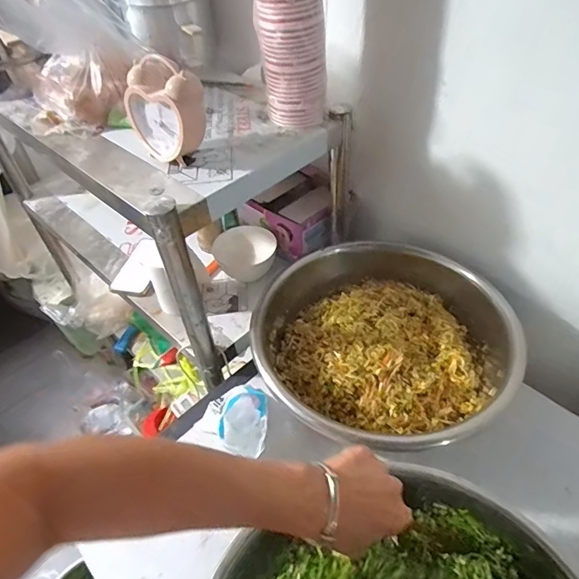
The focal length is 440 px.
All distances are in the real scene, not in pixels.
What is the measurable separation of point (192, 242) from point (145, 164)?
0.370 m

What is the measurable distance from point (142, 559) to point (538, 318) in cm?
68.5

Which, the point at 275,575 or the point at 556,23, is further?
the point at 556,23

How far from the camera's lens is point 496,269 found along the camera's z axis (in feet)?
2.472

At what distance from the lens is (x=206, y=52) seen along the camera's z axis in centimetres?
90.5

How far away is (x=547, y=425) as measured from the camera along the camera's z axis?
69.3 centimetres

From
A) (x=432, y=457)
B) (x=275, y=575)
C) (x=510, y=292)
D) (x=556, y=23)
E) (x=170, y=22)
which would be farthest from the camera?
(x=170, y=22)

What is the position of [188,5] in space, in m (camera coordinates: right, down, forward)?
(-0.189, -0.534, 0.833)

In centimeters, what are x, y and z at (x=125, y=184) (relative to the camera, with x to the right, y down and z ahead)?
(-22.8, -14.6, 61.5)

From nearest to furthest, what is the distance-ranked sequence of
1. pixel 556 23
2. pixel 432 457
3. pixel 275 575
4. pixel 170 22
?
pixel 275 575, pixel 556 23, pixel 432 457, pixel 170 22

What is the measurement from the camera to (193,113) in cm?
57.9

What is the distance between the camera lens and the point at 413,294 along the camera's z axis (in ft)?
2.524

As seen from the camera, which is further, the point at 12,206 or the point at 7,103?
the point at 12,206

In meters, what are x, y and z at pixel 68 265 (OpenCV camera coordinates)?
(-0.685, -0.073, 1.369)

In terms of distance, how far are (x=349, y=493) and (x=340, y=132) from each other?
1.784 ft

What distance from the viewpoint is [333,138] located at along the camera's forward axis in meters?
0.715

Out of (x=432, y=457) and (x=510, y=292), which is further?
(x=510, y=292)

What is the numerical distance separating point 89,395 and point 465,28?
1.525 m

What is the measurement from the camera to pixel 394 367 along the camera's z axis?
2.151 feet

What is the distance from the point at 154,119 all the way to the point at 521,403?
0.711 m

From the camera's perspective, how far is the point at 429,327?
733 mm

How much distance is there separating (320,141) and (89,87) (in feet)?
1.271

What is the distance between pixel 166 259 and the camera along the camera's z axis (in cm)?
58.0
